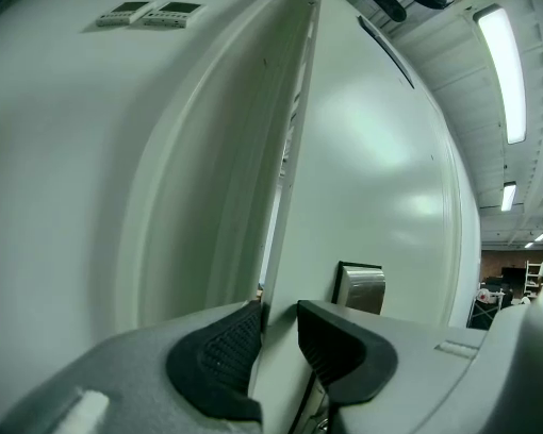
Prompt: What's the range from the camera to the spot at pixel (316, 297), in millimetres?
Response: It's roughly 113 mm from the lens.

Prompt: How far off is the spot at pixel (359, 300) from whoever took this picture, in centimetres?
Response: It's 11.9 cm away.

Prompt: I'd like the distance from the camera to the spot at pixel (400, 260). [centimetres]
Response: I'd say 14.4 cm.

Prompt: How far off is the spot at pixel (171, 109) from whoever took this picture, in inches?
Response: Roughly 4.8 in.

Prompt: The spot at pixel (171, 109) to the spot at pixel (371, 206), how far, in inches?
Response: I'd say 8.2 in.

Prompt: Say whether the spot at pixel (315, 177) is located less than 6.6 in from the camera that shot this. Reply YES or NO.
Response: YES

